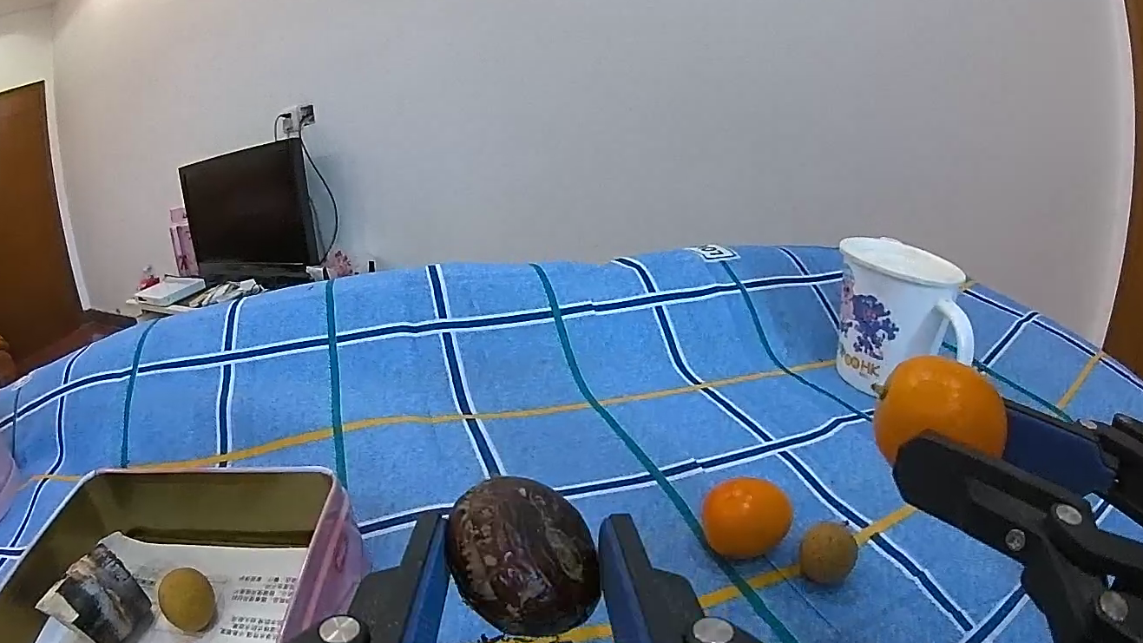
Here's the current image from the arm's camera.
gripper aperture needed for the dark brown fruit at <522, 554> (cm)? about 3.1cm
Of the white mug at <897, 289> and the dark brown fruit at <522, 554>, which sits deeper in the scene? the white mug
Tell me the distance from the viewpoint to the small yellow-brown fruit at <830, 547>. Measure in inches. about 7.2in
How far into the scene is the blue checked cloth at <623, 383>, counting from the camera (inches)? about 13.6in
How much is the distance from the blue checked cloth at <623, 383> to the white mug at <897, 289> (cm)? about 19.6cm
